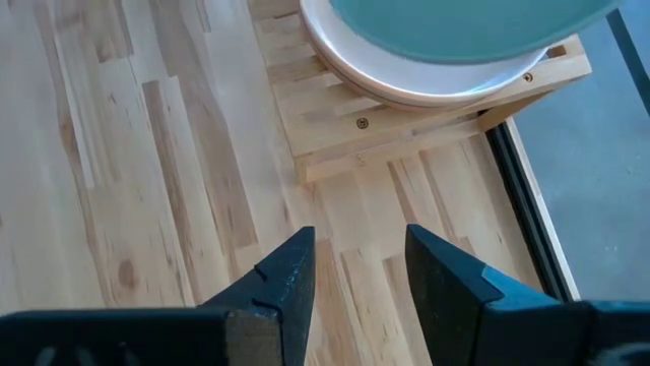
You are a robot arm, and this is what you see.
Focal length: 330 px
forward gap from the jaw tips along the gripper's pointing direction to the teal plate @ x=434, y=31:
0.10 metres
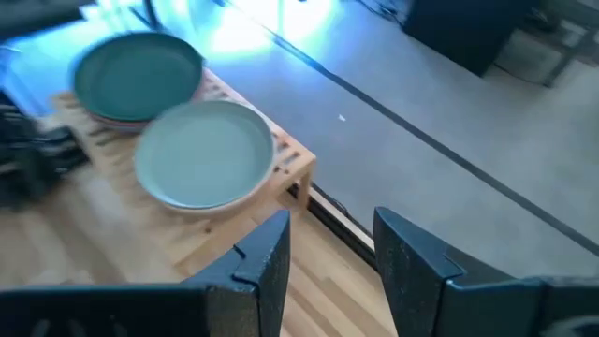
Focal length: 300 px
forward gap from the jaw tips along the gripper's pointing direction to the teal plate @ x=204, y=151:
0.33 metres
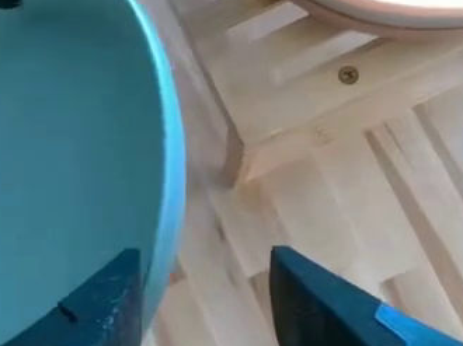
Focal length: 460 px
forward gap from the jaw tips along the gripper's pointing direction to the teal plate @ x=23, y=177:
0.08 metres
